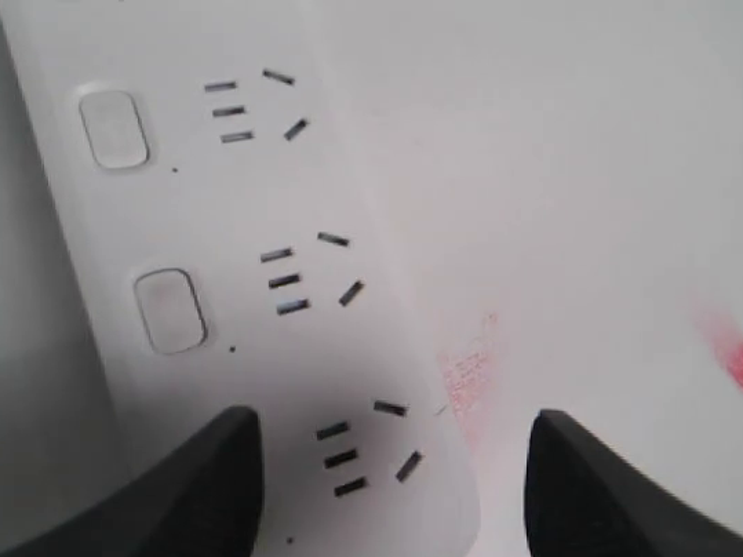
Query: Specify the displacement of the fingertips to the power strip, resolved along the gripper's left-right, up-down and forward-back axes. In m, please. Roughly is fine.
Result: left: 0.03, then up: 0.03, then forward: 0.04
